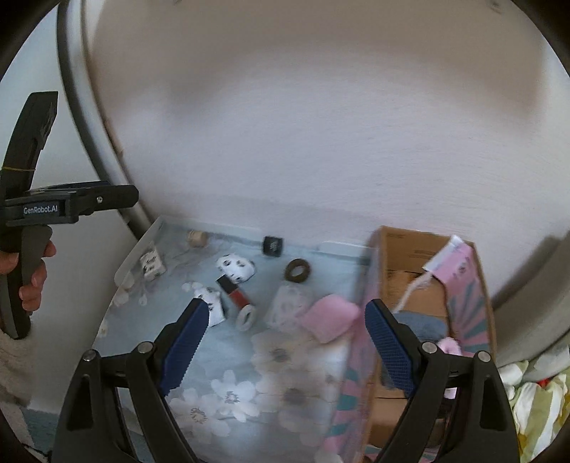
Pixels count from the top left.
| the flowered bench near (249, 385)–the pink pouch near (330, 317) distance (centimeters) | 14.3 |
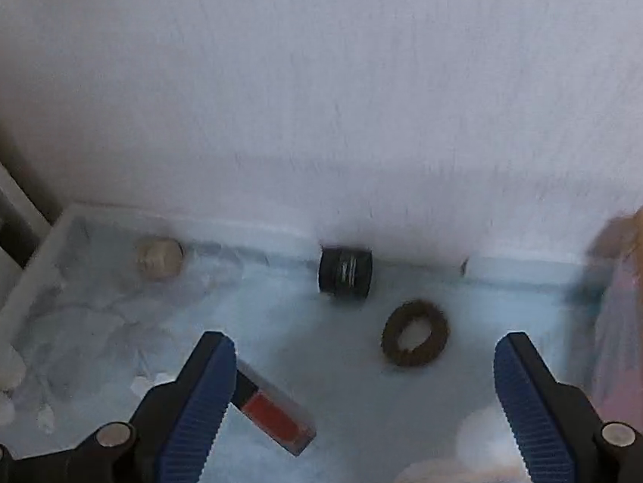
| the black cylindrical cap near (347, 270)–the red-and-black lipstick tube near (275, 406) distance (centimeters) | 9.8 |
